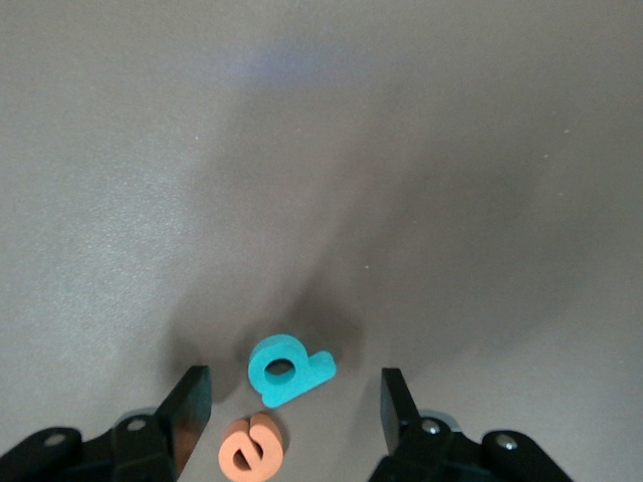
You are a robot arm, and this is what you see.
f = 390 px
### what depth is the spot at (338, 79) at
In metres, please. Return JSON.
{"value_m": 0.146}

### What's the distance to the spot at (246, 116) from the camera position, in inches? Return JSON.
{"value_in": 5.7}

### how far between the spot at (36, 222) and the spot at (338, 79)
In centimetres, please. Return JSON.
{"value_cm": 12.3}

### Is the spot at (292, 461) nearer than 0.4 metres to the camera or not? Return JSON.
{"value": true}

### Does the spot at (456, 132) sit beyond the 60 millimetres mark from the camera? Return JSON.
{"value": true}

